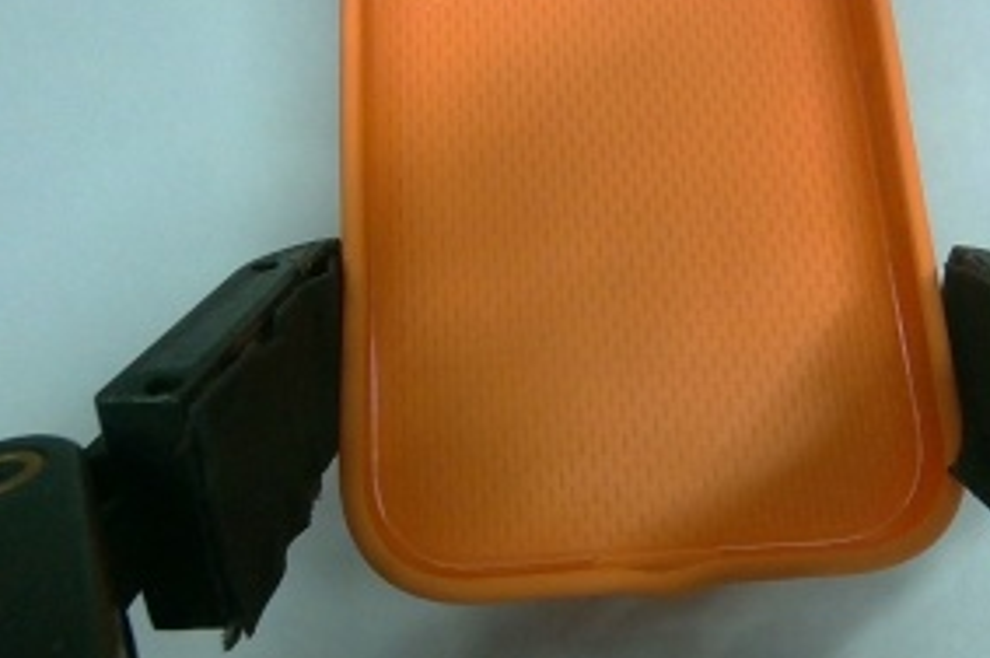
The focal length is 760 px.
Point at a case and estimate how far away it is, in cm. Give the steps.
Location: (634, 194)
Opposite edges: (344, 222), (925, 222)
Apparent span = 925 − 344 = 581 px
Real span ≈ 7.1 cm
Distance from the camera = focal length × real span / apparent span = 760 × 7.1 / 581 = 9.3 cm
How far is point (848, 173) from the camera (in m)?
0.10
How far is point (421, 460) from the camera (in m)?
0.09
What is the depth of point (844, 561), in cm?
8.7
